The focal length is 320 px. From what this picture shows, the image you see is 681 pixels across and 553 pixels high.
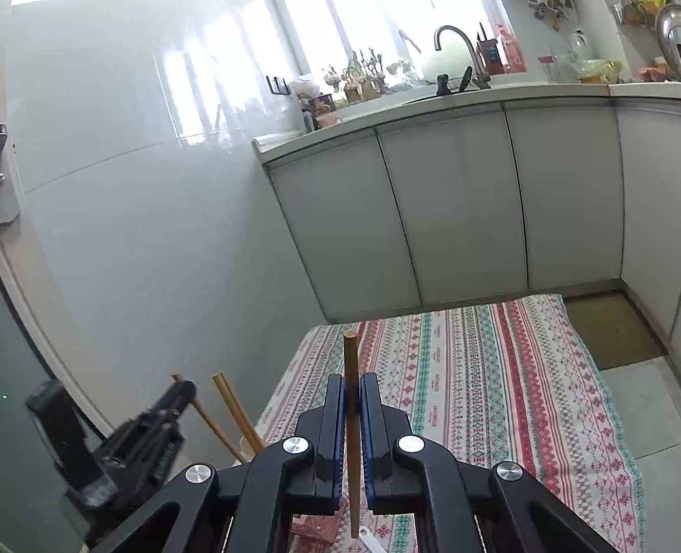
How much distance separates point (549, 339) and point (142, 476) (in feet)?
2.006

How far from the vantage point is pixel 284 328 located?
1.034 m

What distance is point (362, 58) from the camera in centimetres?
134.1

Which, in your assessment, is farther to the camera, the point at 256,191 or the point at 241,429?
the point at 256,191

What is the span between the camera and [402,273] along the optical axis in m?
1.116

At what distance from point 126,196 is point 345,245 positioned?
75.3 centimetres

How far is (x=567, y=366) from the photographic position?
1.351ft

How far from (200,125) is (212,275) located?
17.17 inches

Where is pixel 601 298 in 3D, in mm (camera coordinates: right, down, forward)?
(995, 62, 906)

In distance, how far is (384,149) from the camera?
930 mm

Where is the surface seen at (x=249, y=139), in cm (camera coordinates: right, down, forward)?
(-31.5, -47.4, 98.7)

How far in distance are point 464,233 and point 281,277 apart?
62.9 centimetres

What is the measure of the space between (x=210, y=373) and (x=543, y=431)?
70.2 centimetres

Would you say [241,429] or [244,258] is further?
[244,258]

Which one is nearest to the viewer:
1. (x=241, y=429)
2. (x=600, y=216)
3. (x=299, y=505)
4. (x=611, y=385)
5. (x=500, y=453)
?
(x=299, y=505)

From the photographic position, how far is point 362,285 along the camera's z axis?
118.6 centimetres

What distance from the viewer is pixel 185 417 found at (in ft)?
1.951

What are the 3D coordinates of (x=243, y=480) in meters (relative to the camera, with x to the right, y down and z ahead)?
(-0.026, 0.052, 0.066)

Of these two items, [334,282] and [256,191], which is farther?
[334,282]

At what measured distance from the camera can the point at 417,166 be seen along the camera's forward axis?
92.7 centimetres

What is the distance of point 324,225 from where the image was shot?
1.114 metres

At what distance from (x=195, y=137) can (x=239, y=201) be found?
245 millimetres

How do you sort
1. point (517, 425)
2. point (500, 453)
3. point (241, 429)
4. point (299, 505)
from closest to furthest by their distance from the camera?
point (299, 505), point (241, 429), point (500, 453), point (517, 425)
